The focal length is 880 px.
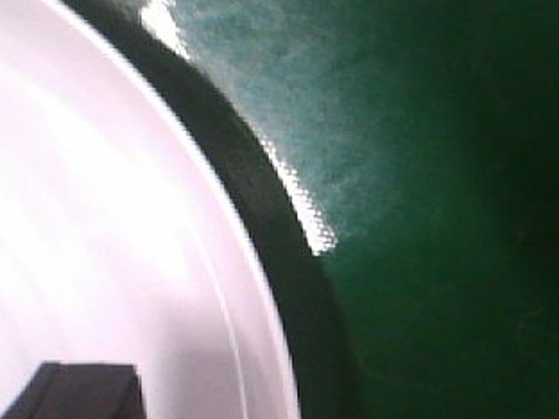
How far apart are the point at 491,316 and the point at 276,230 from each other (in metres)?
0.041

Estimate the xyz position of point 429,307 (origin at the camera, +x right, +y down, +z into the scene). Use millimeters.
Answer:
(26, 17, 155)

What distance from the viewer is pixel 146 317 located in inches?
6.19

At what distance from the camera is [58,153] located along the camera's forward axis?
6.14 inches

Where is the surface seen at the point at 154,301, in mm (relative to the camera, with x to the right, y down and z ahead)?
(-21, 16, 157)

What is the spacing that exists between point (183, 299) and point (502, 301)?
0.182ft

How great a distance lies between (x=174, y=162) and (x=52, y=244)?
2.8 cm

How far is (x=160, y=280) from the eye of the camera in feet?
0.511

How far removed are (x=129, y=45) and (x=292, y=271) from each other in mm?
49

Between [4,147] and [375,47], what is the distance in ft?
0.216

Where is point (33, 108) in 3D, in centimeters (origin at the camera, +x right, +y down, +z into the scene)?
(-4.1, -1.7, 15.5)

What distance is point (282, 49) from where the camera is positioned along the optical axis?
0.155 meters

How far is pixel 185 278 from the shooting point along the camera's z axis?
0.155 metres

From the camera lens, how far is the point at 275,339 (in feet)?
0.480

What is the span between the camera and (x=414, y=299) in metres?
0.156

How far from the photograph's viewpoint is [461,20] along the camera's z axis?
150mm

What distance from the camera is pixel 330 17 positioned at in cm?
15.3

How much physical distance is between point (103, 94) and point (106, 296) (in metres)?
0.035
